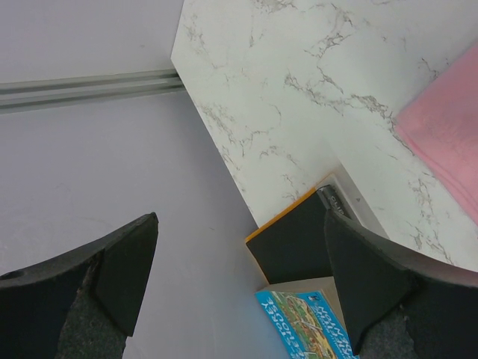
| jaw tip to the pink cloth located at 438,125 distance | 16.1 cm. |
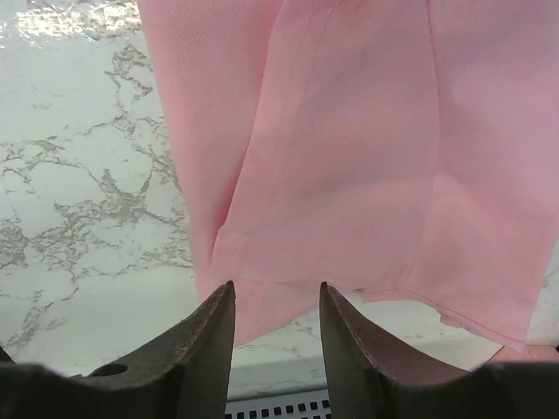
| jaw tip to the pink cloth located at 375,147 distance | 9.9 cm. |
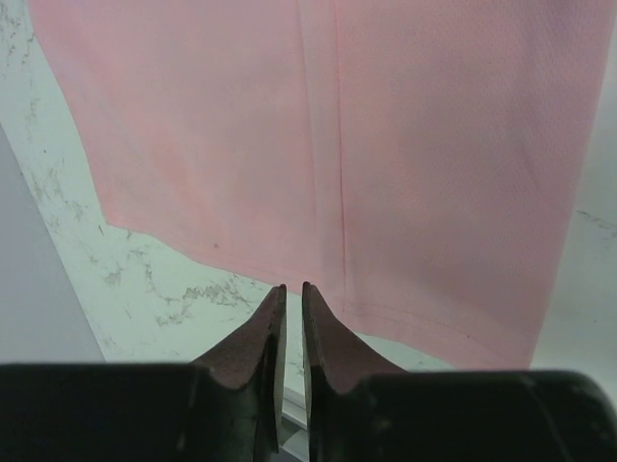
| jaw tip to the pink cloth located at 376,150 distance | 7.3 cm. |
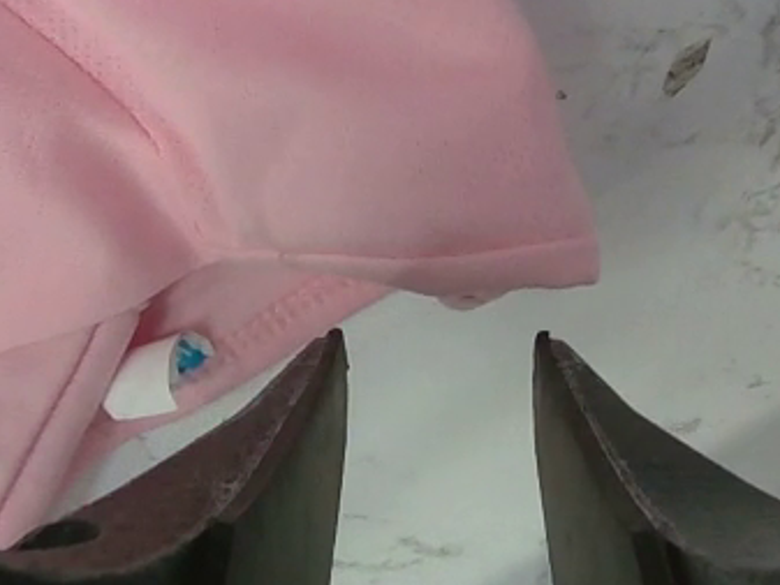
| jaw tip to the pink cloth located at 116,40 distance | 8.0 cm. |
